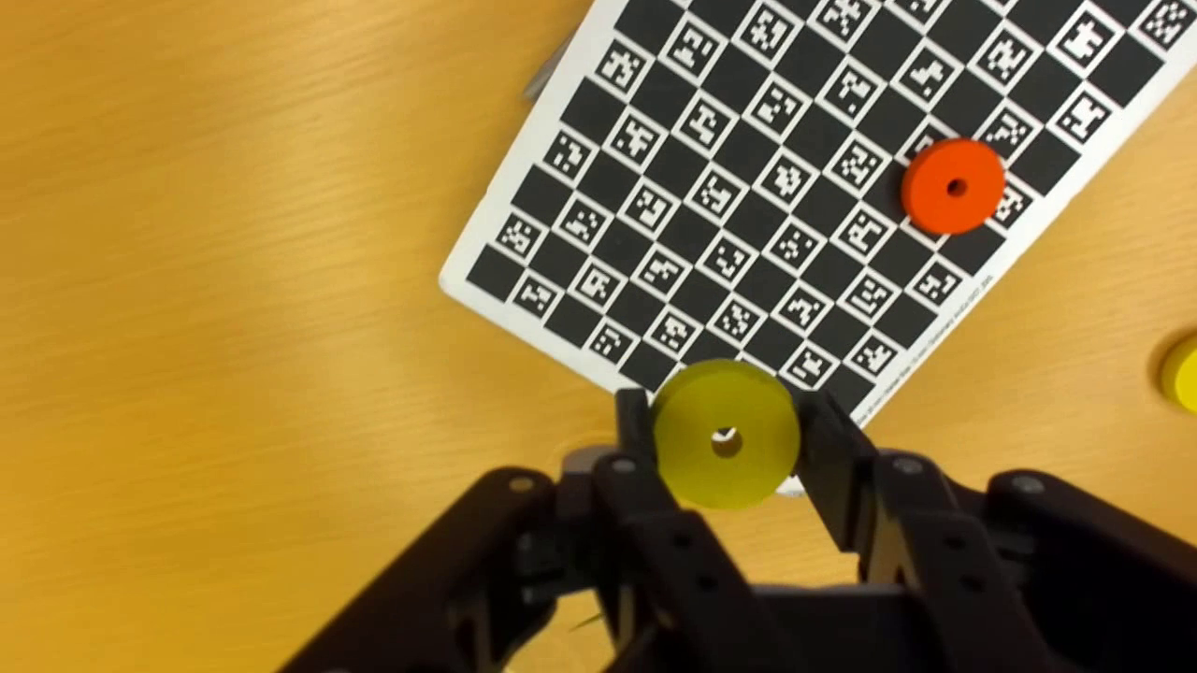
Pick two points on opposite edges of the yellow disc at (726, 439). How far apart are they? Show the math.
Actual size ~ 3.7 cm
Endpoints: (719, 359), (733, 509)
Size in the image = sqrt((733 - 719)**2 + (509 - 359)**2) = 151 px
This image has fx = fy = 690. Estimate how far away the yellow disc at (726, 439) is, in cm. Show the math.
Distance from the camera = focal length * actual size / size in the image = 690 * 3.7 / 151 = 16.9 cm
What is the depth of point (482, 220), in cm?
29.1
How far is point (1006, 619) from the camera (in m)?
0.081
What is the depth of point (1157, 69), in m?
0.255
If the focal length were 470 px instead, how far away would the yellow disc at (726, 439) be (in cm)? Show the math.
Distance from the camera = focal length * actual size / size in the image = 470 * 3.7 / 151 = 11.5 cm
